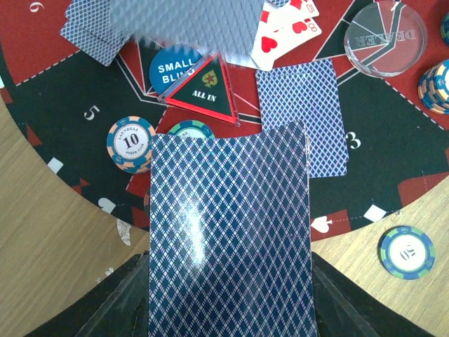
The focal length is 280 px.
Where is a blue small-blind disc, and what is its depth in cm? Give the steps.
Pixel: (175, 67)
Edge pixels: (158, 51), (181, 76)
Size in pixels = √((181 − 158)² + (76 − 51)²) = 34 px
Actual size ≈ 2.9 cm
Depth = focal length × actual size ÷ size in pixels = 280 × 2.9 ÷ 34 = 23.9 cm
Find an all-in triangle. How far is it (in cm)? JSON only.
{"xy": [204, 87], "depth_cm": 22.3}
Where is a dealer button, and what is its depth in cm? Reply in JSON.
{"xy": [384, 38], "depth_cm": 21.8}
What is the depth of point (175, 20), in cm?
11.3
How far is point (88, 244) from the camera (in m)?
0.228
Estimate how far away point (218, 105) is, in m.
0.222
